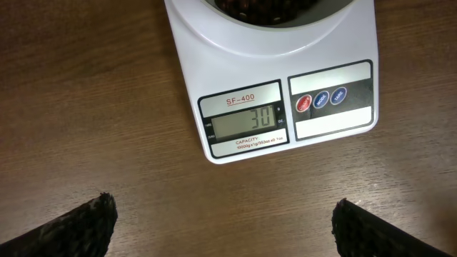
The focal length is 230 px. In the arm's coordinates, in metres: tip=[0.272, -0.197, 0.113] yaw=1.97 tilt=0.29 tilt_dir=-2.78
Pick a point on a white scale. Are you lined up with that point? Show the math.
White scale: pixel (271, 85)
Where the gripper would land: (226, 147)
Error right in the picture ≈ 0.035 m
Error up in the picture ≈ 0.052 m
Picture right, in the arm's axes = (cos(yaw), sin(yaw)) = (cos(1.97), sin(1.97)) = (-0.389, 0.921)
Picture up, in the arm's axes = (-sin(yaw), cos(yaw)) = (-0.921, -0.389)
Move = error right × picture right + error up × picture up = 0.035 × (-0.389, 0.921) + 0.052 × (-0.921, -0.389) = (-0.062, 0.012) m
Goal = tip + move = (0.272, -0.197) + (-0.062, 0.012) = (0.210, -0.185) m
Length of the move = √((-0.062)² + 0.012²) = 0.063 m
Lined up (within 0.02 m)? 0.063 ≥ 0.02, so no
